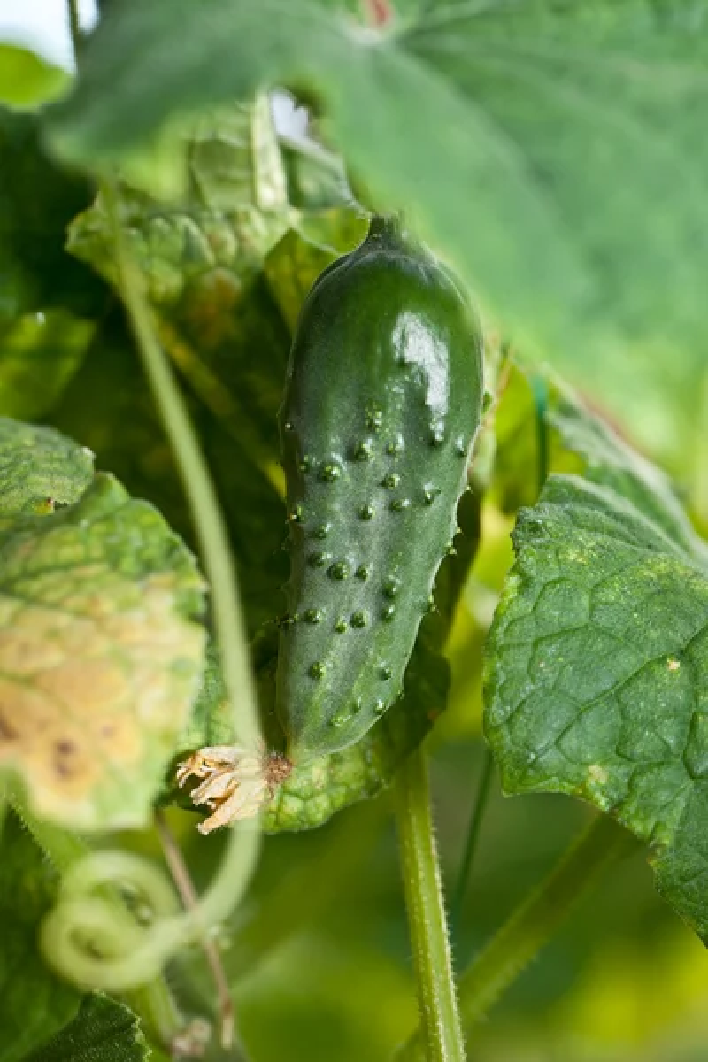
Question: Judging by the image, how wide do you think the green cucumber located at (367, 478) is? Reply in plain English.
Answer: Around 33 mm across.

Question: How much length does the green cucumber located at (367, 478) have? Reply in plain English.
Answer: I'd say 97 mm.

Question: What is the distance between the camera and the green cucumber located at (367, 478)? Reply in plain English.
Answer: Approximately 390 mm.

